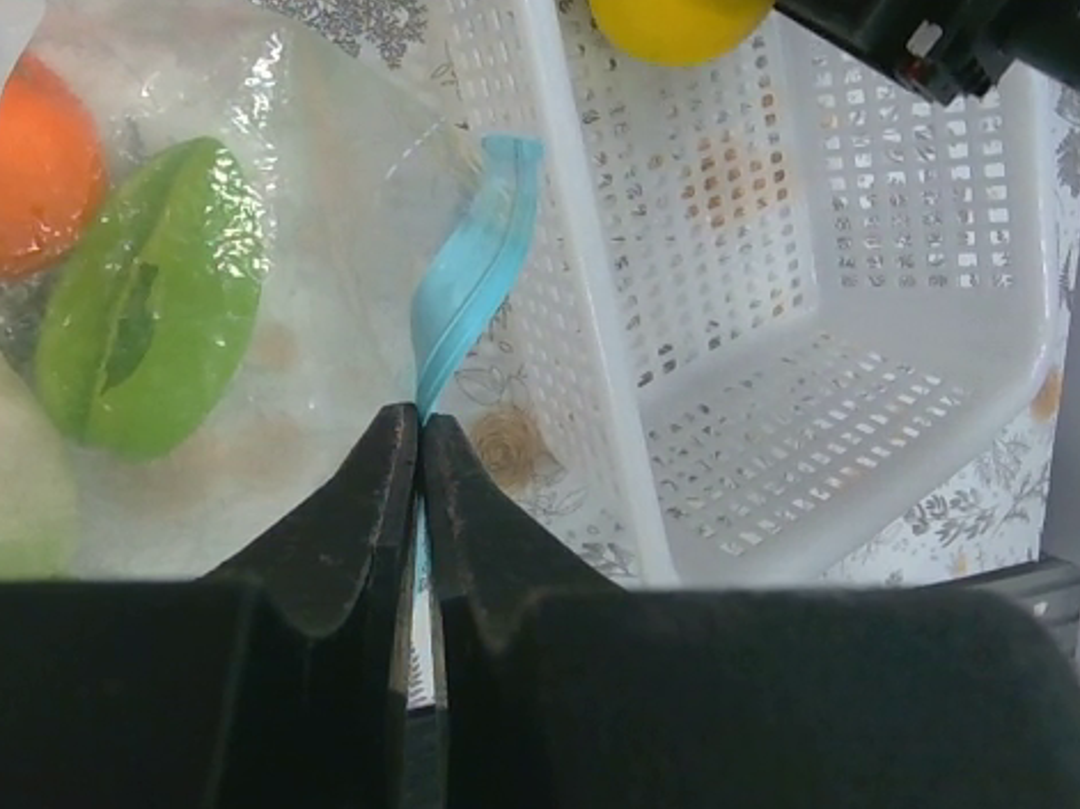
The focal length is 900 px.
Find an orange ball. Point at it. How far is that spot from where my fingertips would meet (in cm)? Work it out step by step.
Where the fingertips would meet: at (418, 431), depth ≈ 14.9 cm
Orange ball: at (44, 182), depth ≈ 23.3 cm
Ahead = object depth − fingertip depth = 23.3 − 14.9 = 8.4 cm
Right of the fingertips ≈ -9.8 cm
Down from the fingertips ≈ -5.5 cm
Distance = √(ahead² + right² + down²) = √(8.4² + (-9.8)² + (-5.5)²) = 14.0 cm
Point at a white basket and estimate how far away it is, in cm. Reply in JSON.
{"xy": [783, 303], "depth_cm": 46.5}
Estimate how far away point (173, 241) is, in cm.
25.2
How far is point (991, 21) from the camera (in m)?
0.261
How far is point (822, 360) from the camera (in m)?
0.446
